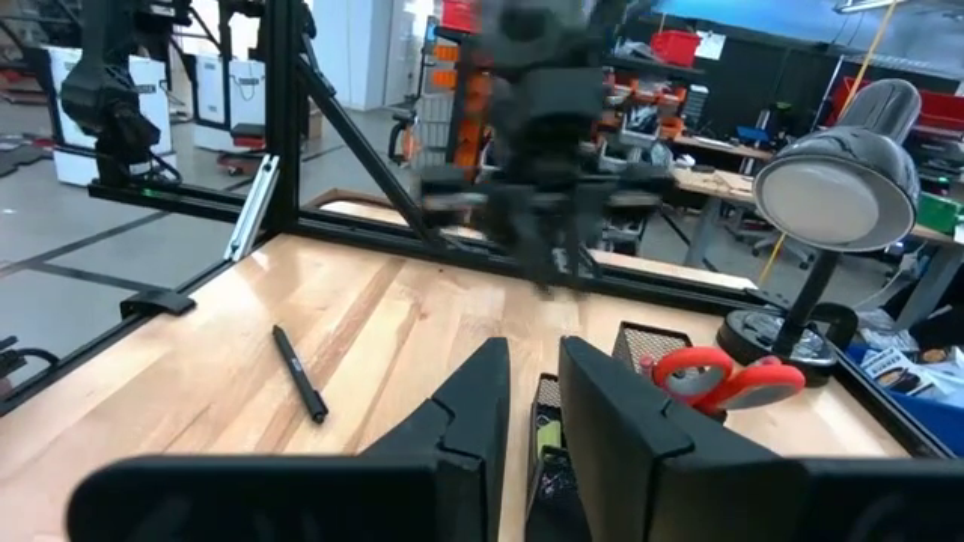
left or right of the gripper, the black pen?
Answer:
left
Which way should I jog the tool to line it up with the red-handled scissors, left or right?
Answer:
right
What is the projected distance from the fingertips to the black pen along the approach direction, in centimeters? Leave out the unit.
Answer:
21.0
Tool tip moves 7 cm along its heading. Still short of the red-handled scissors afterwards? True or false?
Answer:
true
